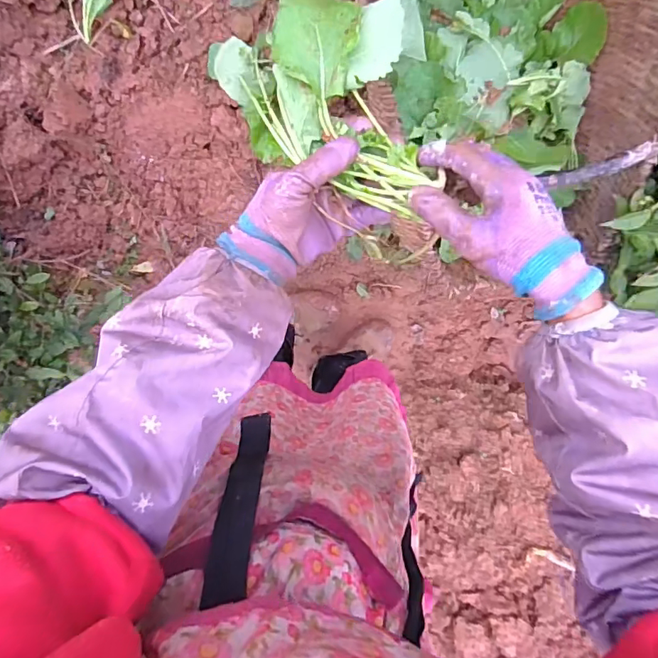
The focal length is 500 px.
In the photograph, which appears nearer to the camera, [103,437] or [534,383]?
[103,437]

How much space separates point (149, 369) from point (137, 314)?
53 mm

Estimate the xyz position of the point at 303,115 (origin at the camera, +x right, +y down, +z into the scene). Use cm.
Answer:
(-2.1, -16.8, 36.8)

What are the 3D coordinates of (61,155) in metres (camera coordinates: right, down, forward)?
(-0.494, -0.322, 0.858)

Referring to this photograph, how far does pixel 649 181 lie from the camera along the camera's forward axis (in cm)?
70.0

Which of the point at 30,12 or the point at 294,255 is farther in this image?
the point at 30,12

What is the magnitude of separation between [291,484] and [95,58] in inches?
31.59

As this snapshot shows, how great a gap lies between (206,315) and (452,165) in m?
0.214

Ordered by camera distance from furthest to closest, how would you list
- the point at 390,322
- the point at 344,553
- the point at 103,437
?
the point at 390,322, the point at 344,553, the point at 103,437

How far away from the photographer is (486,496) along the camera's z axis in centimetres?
125.9

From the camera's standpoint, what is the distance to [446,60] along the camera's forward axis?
0.680 m

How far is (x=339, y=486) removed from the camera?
45.0 cm

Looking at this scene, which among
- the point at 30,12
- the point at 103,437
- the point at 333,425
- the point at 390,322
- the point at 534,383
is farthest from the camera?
the point at 390,322

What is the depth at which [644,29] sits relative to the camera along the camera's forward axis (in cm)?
61.6

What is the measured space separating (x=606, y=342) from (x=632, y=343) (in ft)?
0.047

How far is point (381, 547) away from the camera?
0.437 meters

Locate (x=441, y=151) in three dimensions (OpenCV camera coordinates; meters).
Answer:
(0.087, -0.139, 0.372)

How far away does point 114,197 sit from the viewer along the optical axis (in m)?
0.919

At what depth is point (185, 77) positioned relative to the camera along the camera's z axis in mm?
821

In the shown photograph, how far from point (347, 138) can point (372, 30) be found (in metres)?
0.083

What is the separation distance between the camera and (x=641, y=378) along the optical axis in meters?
0.314

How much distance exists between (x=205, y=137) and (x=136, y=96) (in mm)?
139

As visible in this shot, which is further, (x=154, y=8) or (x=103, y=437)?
(x=154, y=8)
